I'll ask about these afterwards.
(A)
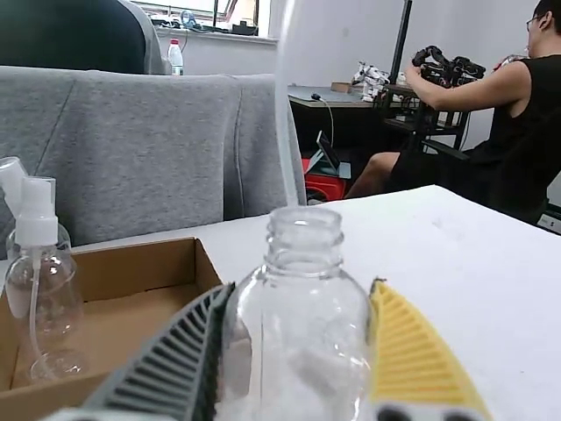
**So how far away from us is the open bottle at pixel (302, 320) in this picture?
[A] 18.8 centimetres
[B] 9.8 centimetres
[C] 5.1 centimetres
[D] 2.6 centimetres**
B

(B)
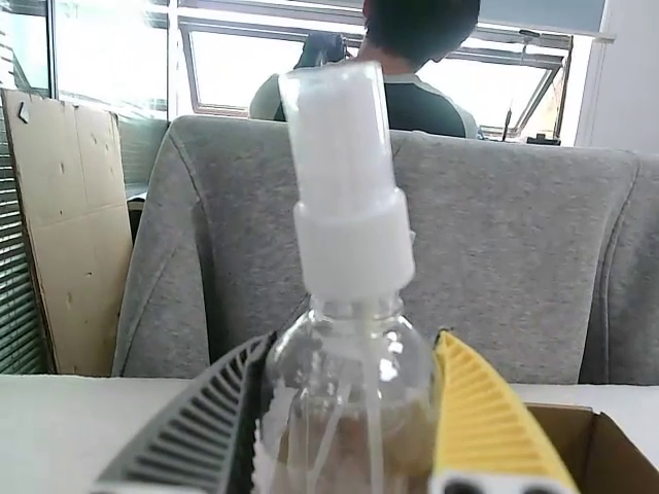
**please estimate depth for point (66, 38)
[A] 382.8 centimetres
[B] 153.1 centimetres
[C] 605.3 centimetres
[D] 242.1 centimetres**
B

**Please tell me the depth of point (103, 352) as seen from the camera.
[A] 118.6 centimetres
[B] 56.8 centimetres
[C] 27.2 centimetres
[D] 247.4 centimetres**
A

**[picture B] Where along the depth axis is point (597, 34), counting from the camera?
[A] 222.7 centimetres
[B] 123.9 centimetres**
A

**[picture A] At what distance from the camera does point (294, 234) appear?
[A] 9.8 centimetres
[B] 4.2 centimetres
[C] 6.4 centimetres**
A

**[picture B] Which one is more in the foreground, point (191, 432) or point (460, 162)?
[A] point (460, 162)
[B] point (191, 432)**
B

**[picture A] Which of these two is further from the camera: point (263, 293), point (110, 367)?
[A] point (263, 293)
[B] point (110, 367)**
B

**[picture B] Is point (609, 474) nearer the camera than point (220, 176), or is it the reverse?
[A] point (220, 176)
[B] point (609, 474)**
B

